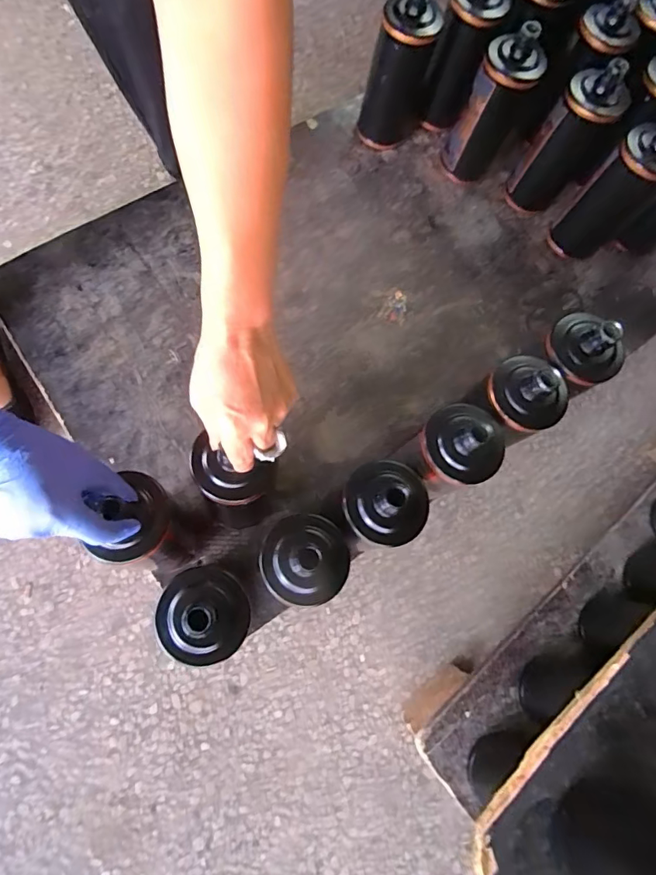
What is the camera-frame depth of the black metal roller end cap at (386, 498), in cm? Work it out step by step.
Edges: (341, 503), (429, 503)
Physical size across the view ≈ 7.9 cm
Size in pixels = 429 - 341 = 88 px
Focal length ≈ 450 px
Distance = focal length * physical size / size in pixels = 450 * 7.9 / 88 = 40.4 cm
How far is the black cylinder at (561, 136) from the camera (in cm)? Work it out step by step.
Edges: (625, 60), (511, 206)
Physical size across the view ≈ 25.5 cm
Size in pixels = sqrt((625 - 511)^2 + (206 - 60)^2) = 185 px
Distance = focal length * physical size / size in pixels = 450 * 25.5 / 185 = 62.0 cm
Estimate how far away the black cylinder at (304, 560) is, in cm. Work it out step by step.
Edges: (304, 514), (304, 607)
Physical size across the view ≈ 8.0 cm
Size in pixels = 607 - 514 = 93 px
Distance = focal length * physical size / size in pixels = 450 * 8.0 / 93 = 38.7 cm
